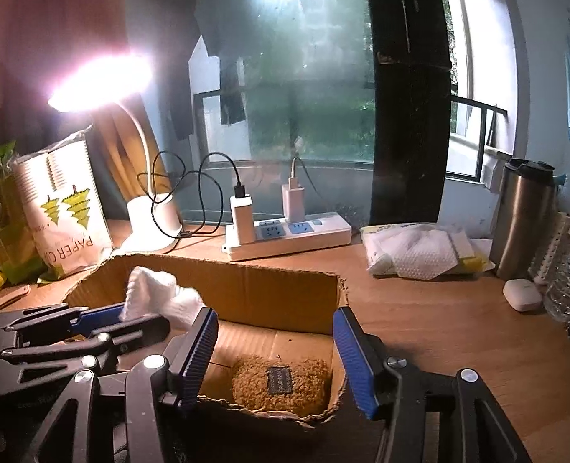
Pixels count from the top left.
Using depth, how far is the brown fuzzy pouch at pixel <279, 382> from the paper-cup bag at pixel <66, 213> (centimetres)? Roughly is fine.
39 cm.
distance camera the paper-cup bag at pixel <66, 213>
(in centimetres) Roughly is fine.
29 cm.
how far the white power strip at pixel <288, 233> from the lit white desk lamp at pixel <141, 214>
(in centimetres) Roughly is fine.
25 cm.
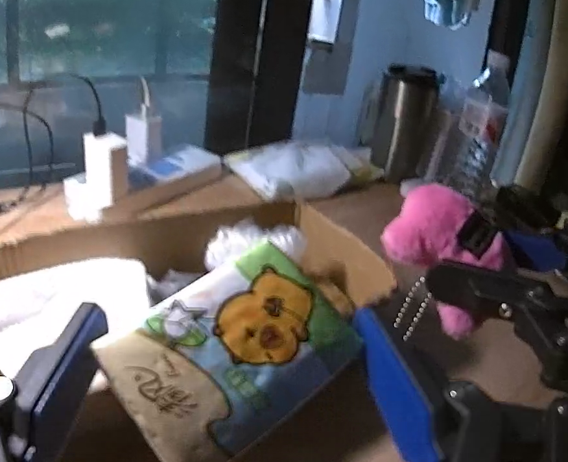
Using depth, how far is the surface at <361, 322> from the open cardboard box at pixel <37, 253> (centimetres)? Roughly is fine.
23 cm.
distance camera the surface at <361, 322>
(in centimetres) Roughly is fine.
12 cm.
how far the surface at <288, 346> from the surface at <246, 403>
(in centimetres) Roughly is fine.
2 cm.
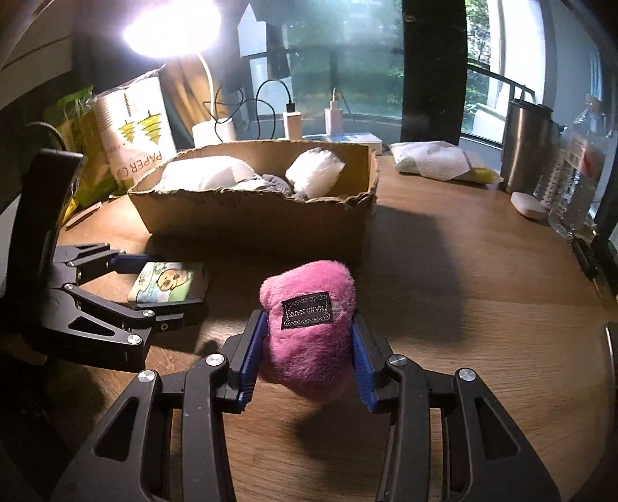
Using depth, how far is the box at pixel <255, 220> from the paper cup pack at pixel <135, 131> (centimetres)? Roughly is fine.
36 cm.
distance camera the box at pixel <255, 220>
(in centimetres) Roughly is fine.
19 cm.
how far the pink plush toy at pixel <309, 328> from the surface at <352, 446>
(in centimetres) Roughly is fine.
8 cm.
